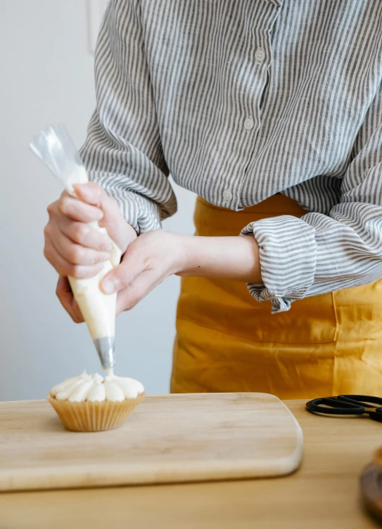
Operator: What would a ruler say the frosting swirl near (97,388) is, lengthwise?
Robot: 3.0 inches
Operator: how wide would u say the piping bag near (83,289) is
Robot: 1.8 inches
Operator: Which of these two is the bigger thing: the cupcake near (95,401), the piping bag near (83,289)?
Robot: the piping bag
